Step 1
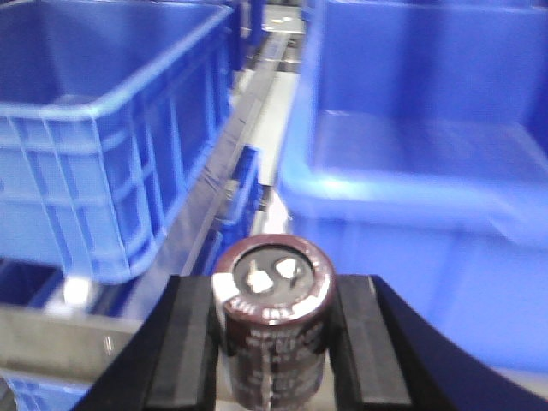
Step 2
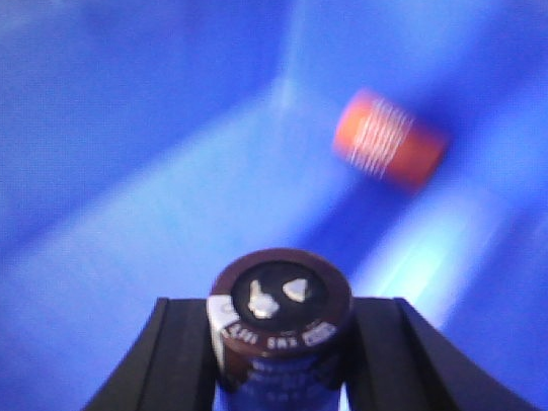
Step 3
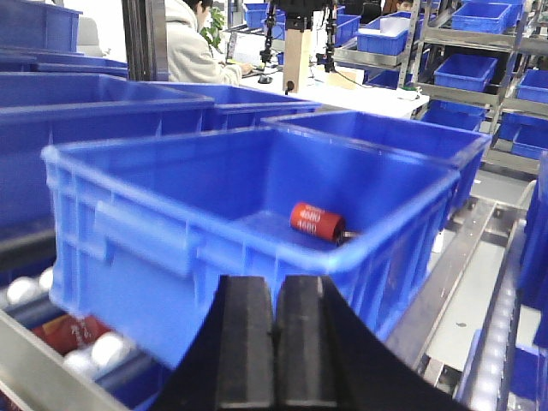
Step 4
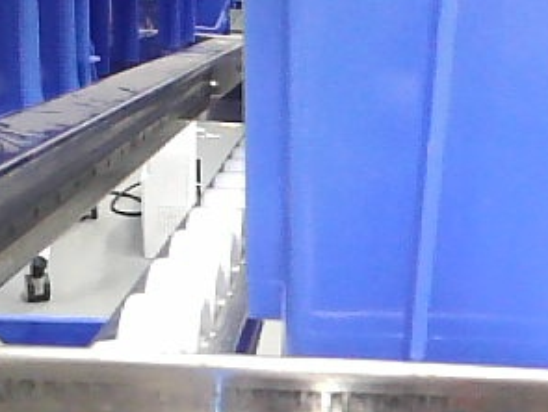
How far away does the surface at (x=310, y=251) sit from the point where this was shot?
approximately 0.214 m
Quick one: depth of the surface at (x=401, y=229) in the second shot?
approximately 0.358 m
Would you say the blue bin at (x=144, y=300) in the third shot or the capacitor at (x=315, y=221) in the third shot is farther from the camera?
the capacitor
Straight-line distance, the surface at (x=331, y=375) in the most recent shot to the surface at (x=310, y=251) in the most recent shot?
approximately 0.029 m
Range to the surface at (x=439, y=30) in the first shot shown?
approximately 0.589 m
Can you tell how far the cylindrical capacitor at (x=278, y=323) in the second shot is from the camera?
approximately 0.096 m
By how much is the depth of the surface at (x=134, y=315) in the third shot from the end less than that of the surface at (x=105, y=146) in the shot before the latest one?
0.177 m
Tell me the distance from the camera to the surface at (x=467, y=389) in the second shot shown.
approximately 0.078 m
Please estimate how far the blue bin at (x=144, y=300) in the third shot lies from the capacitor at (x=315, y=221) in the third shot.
approximately 0.349 m
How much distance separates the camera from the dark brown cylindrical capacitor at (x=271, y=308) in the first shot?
approximately 0.092 m
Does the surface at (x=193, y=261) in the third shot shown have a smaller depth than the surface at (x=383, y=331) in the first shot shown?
no
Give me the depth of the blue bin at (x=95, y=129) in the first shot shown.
approximately 0.302 m
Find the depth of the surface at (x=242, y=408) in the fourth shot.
approximately 0.203 m
